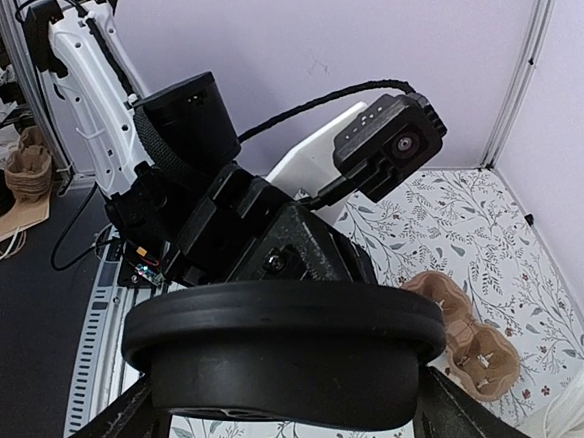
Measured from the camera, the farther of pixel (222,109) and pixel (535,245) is pixel (535,245).
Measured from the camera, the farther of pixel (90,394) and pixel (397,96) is pixel (90,394).
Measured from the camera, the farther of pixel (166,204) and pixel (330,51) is pixel (330,51).
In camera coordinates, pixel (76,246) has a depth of 55.3 cm.
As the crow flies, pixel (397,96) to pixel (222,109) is 11.1 cm.
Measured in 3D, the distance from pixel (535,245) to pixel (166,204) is 66.7 cm.
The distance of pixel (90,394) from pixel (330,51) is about 68.0 cm.
